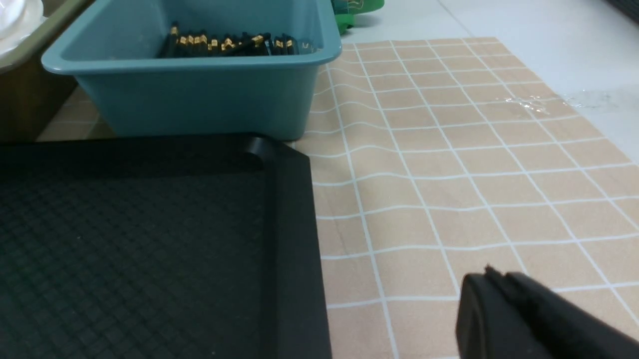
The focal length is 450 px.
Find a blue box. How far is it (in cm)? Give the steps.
Location: (245, 93)
Edge pixels: (47, 70), (317, 70)
Span in pixels = 317 − 47 = 270 px
Actual span ≈ 19.8 cm
Depth = focal length × actual span ÷ span in pixels = 450 × 19.8 ÷ 270 = 33.0 cm
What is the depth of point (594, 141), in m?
0.42
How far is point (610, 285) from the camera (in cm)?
28.9
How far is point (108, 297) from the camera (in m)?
0.27
